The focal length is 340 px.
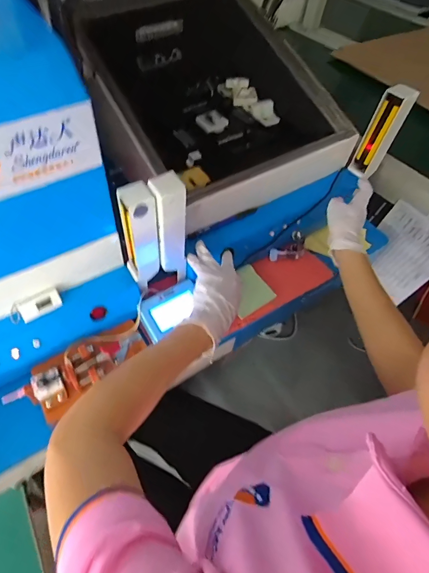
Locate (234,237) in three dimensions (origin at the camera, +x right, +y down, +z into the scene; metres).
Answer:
(0.029, -0.089, 0.597)

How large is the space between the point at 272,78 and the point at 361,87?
0.42 m

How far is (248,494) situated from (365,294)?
369mm

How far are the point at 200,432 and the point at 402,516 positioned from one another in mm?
501

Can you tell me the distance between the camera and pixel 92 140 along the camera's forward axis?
0.34 metres

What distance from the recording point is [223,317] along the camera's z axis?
0.48 meters

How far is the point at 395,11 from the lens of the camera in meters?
1.11

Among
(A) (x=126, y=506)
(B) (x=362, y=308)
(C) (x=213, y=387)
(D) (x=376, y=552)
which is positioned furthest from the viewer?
(C) (x=213, y=387)

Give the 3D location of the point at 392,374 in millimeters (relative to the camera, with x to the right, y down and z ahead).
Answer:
(231, 113, 503)

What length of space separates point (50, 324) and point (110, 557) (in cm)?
35.9

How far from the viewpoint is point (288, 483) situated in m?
0.27

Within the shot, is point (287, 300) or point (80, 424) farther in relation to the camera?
point (287, 300)

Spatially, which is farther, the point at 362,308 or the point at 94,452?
the point at 362,308

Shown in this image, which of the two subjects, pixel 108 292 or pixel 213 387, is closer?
pixel 108 292

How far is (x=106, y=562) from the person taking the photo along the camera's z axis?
0.18 meters

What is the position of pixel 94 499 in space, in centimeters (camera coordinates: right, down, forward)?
(-8.0, 13.7, 22.6)

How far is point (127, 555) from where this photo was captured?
0.19 metres

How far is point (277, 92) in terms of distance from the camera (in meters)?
0.67

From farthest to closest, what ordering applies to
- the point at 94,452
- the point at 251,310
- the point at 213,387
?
the point at 213,387
the point at 251,310
the point at 94,452

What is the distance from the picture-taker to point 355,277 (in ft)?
1.80

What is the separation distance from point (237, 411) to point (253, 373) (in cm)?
14.1

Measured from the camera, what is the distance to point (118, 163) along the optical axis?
661 millimetres

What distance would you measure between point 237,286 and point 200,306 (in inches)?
3.00
